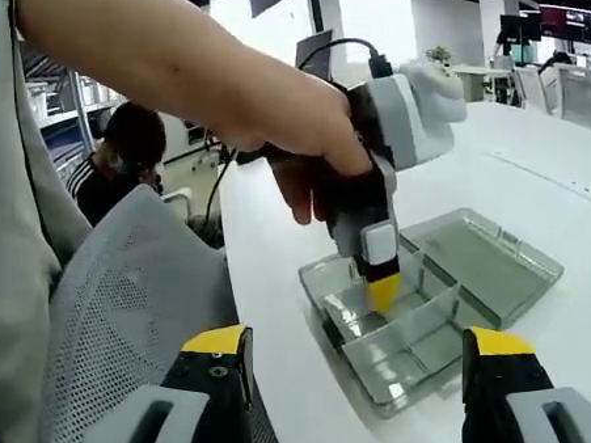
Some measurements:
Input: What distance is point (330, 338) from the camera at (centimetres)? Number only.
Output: 21.1
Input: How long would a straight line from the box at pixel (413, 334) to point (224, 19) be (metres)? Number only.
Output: 4.638
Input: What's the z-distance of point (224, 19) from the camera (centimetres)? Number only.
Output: 334.2
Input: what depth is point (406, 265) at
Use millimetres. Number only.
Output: 246
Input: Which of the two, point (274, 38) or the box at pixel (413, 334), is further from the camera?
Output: point (274, 38)
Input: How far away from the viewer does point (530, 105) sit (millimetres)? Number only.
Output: 1400
